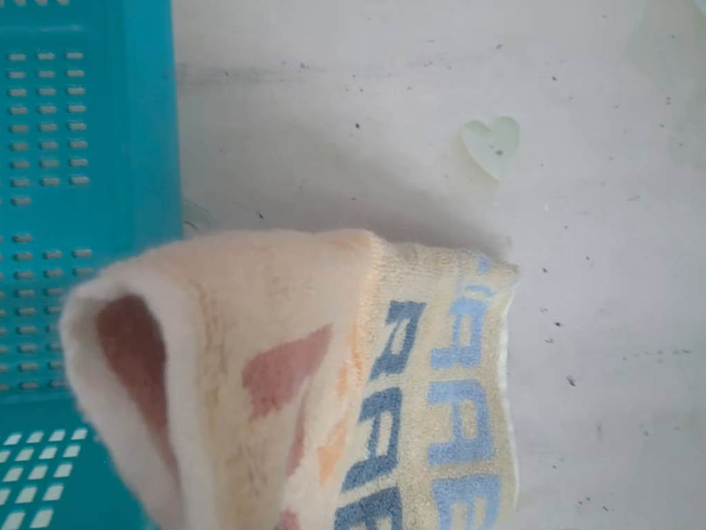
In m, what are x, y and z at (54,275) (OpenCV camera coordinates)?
(-0.152, 0.005, 0.212)

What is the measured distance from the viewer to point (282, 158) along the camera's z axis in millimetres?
255

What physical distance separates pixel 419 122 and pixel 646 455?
21.7 cm

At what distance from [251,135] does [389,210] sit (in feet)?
0.280

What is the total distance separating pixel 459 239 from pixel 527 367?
0.251 feet

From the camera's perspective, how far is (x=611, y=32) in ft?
1.031

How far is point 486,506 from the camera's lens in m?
0.279

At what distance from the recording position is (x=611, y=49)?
1.030 ft

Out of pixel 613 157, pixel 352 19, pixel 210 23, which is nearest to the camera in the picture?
pixel 210 23

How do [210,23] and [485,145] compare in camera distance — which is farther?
[485,145]

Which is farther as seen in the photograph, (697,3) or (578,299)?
(697,3)

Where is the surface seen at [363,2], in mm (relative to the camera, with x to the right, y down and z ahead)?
(3, -137, 270)

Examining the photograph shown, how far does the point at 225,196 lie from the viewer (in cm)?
24.4

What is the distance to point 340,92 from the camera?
10.45 inches

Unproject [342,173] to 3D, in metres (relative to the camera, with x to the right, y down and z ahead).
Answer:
(-0.008, -0.047, 0.265)

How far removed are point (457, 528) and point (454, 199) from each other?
0.164m

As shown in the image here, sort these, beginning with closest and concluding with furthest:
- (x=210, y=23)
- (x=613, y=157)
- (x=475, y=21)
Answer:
(x=210, y=23), (x=475, y=21), (x=613, y=157)

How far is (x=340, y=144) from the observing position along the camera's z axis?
0.869 ft

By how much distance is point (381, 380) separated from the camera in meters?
0.225

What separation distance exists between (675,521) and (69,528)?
32.6 centimetres

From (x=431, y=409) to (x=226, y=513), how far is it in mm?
193

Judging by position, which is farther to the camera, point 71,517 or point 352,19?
point 352,19

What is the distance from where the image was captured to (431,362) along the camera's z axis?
0.823 ft
